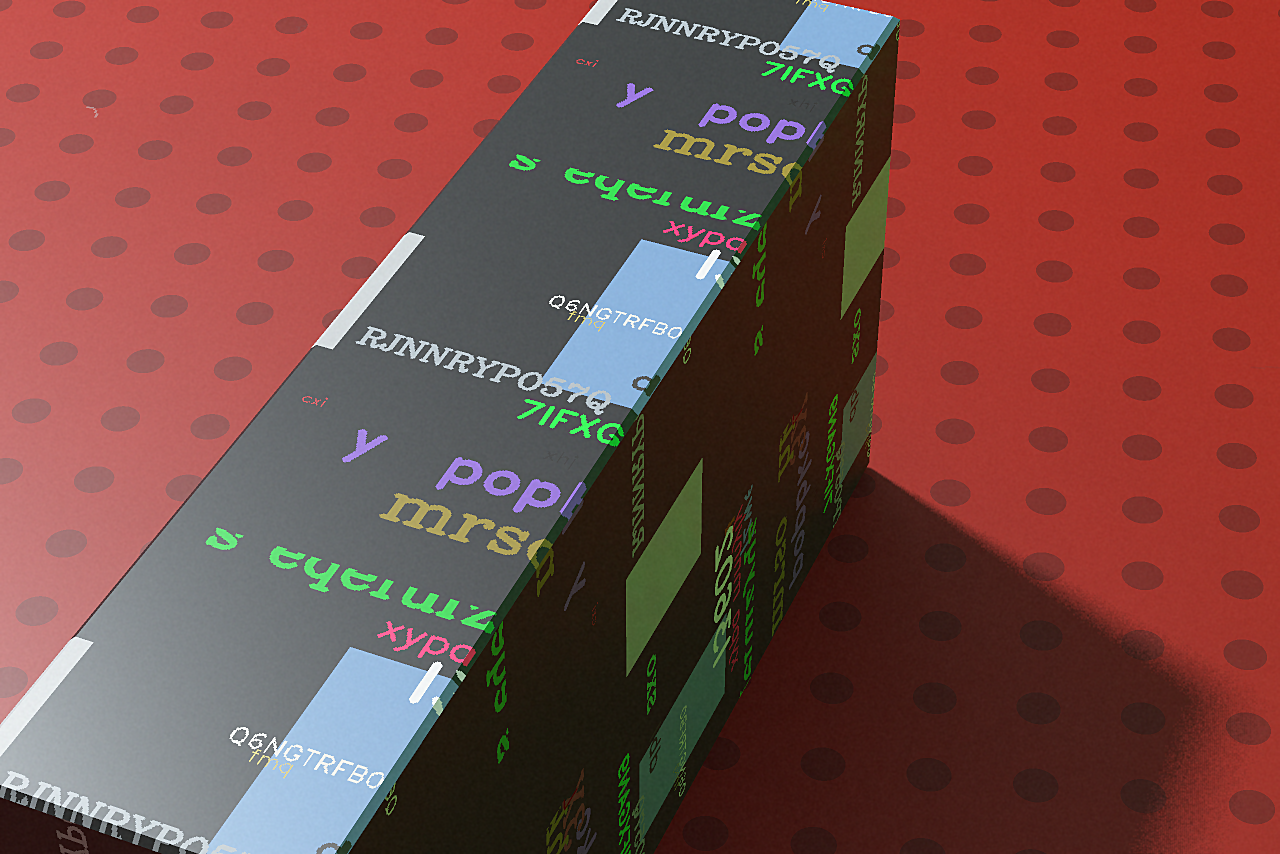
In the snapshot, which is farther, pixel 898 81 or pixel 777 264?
pixel 898 81

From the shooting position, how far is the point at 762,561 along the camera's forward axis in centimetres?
38.1

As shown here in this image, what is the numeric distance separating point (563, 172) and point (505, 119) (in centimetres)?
1.4

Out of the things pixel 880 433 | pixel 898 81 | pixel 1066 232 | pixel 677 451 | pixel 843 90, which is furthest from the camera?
pixel 898 81

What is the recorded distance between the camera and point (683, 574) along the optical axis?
1.133 ft

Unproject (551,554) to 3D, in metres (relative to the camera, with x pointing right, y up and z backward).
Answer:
(-0.010, -0.014, -0.295)

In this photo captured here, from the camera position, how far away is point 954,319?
45.6 cm

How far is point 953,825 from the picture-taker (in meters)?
0.372

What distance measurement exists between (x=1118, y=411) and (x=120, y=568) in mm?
160

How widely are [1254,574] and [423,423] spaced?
0.156m

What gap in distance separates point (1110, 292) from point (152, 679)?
23.0cm

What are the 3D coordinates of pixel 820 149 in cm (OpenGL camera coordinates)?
(2.3, 3.6, -35.4)

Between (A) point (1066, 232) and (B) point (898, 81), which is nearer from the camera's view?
(A) point (1066, 232)

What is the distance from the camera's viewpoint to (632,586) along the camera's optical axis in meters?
0.326

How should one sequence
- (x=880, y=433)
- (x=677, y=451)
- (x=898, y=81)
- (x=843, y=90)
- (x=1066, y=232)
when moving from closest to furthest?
(x=677, y=451) → (x=843, y=90) → (x=880, y=433) → (x=1066, y=232) → (x=898, y=81)

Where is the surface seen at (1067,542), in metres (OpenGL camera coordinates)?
(0.065, -0.018, -0.415)

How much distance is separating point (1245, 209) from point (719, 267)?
17.9cm

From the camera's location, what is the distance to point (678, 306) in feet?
1.066

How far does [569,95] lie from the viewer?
1.178ft

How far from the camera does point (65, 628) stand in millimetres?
401

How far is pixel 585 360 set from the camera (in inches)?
12.49

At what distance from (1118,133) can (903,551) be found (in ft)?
0.397
